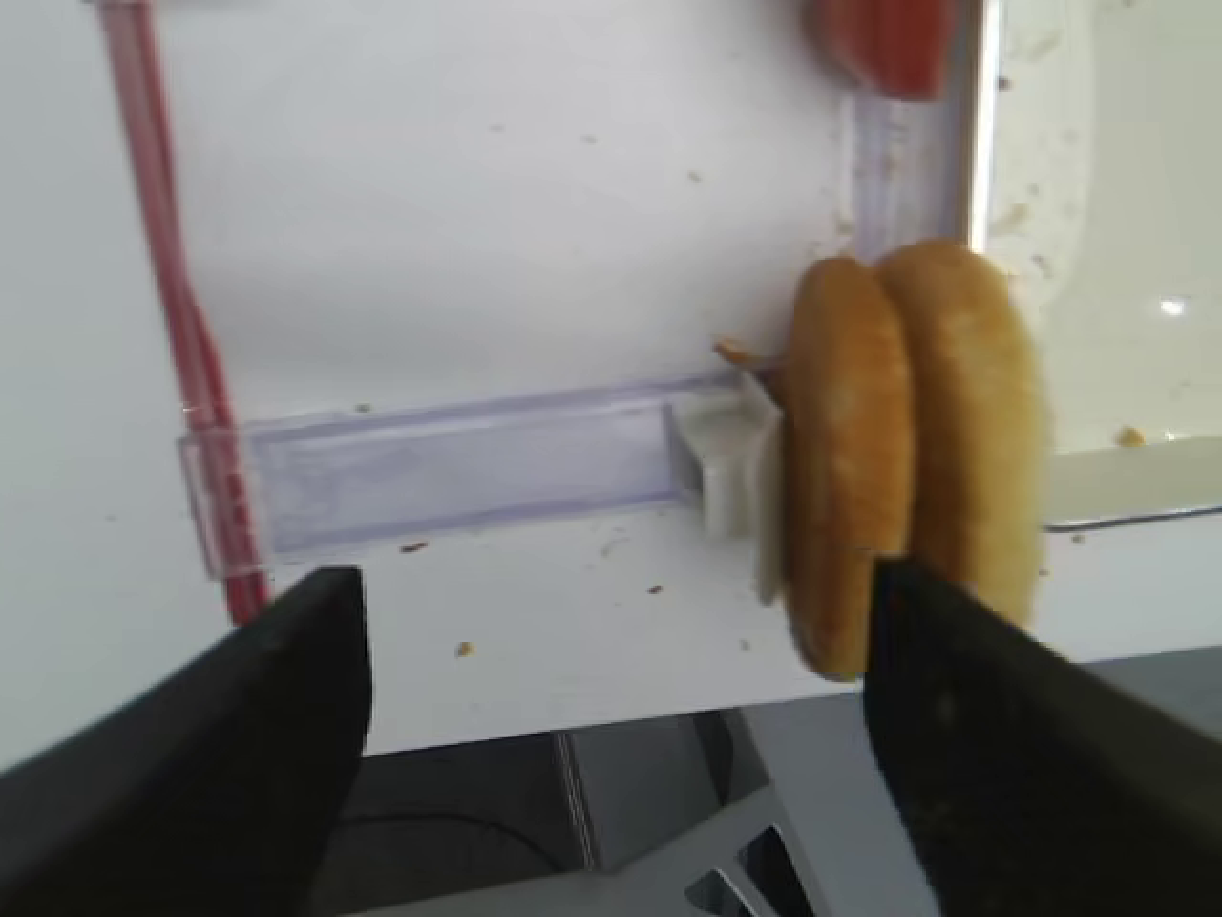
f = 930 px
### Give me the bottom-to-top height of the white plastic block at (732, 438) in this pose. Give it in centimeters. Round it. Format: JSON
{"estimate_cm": 6}

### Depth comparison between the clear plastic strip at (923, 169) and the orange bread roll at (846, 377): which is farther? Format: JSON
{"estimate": "clear plastic strip"}

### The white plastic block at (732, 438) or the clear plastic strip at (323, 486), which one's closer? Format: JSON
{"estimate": "white plastic block"}

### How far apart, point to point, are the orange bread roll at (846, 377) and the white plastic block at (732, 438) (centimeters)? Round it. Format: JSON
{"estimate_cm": 5}

